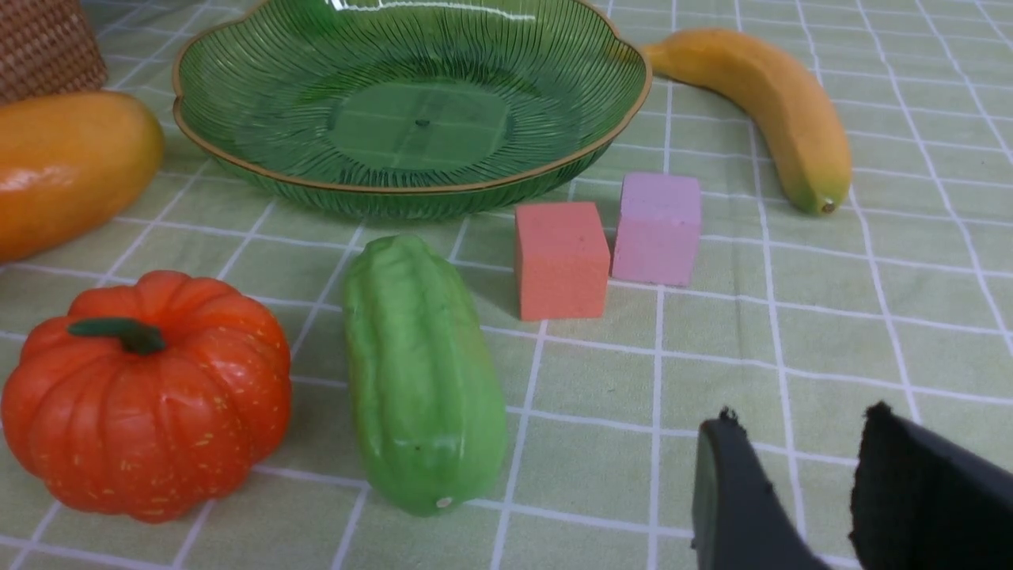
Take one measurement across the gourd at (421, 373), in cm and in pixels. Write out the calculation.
True size ~ 4.7 cm
Opposite edges: (349, 388), (491, 359)
Size in the image = sqrt((491 - 349)**2 + (388 - 359)**2) = 145 px
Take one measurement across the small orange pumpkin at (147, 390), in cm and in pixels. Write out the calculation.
True size ~ 8.0 cm
Opposite edges: (126, 514), (169, 271)
Size in the image = sqrt((169 - 126)**2 + (514 - 271)**2) = 247 px
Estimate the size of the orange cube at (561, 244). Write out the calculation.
True size ~ 4.9 cm
Opposite edges: (560, 203), (564, 318)
Size in the image = sqrt((564 - 560)**2 + (318 - 203)**2) = 115 px
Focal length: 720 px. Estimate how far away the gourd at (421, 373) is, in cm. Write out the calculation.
Distance from the camera = focal length * true size / size in the image = 720 * 4.7 / 145 = 23.3 cm
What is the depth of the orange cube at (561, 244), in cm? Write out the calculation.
Distance from the camera = focal length * true size / size in the image = 720 * 4.9 / 115 = 30.7 cm
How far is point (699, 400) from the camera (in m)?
0.272
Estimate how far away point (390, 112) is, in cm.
42.4
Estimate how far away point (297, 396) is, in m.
0.273
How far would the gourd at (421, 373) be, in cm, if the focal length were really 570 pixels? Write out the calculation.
Distance from the camera = focal length * true size / size in the image = 570 * 4.7 / 145 = 18.5 cm
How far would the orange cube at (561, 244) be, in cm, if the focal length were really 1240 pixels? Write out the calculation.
Distance from the camera = focal length * true size / size in the image = 1240 * 4.9 / 115 = 52.8 cm
